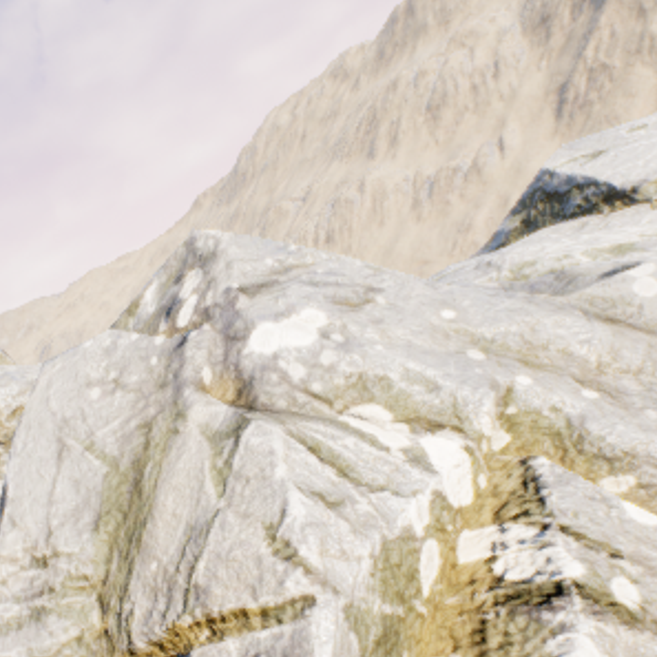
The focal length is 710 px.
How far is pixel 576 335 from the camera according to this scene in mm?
5812

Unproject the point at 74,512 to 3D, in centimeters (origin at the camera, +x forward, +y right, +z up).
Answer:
(566, -218, -158)

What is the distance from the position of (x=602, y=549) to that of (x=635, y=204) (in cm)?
1324

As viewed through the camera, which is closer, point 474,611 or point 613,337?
point 474,611

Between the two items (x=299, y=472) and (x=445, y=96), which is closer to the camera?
(x=299, y=472)

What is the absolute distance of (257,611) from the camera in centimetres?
399

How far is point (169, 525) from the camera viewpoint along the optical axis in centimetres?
496

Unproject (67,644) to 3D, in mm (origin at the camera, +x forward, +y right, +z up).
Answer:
(5102, -2062, -2513)

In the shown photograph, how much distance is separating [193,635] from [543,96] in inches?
2890

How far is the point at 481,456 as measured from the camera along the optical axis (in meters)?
5.10

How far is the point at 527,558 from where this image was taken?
4.52 metres

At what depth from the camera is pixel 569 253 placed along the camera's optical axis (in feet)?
48.0

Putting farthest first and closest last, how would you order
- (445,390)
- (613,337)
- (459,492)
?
(613,337)
(445,390)
(459,492)

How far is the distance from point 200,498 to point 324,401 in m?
1.21

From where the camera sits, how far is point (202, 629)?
4.25m

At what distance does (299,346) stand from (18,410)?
5.02 metres

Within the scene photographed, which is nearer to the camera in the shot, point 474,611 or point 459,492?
point 474,611

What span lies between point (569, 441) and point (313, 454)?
1763 millimetres

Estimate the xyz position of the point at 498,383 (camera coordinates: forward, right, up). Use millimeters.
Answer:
(5422, 1181, -434)

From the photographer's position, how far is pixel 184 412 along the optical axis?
5.56m

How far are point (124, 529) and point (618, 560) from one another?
3.48 metres

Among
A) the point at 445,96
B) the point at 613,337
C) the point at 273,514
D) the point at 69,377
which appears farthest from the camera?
the point at 445,96

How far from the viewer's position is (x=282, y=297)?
615cm
